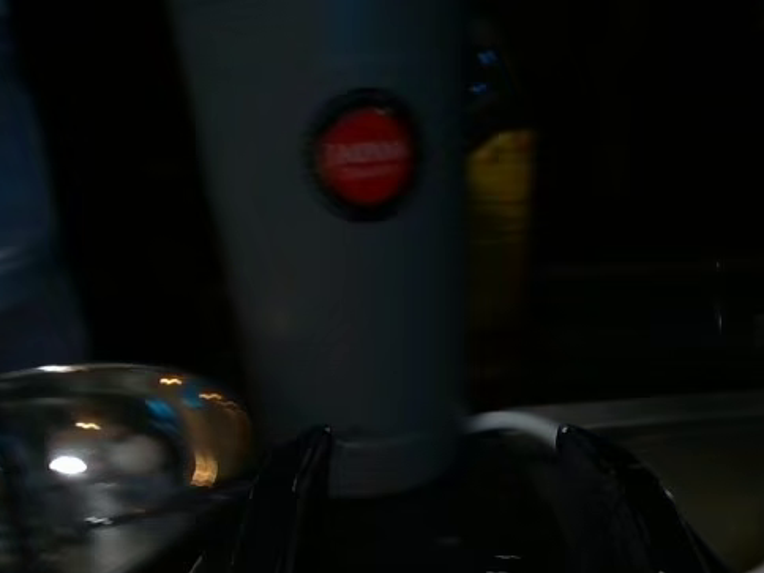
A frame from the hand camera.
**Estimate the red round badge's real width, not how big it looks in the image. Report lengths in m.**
0.041

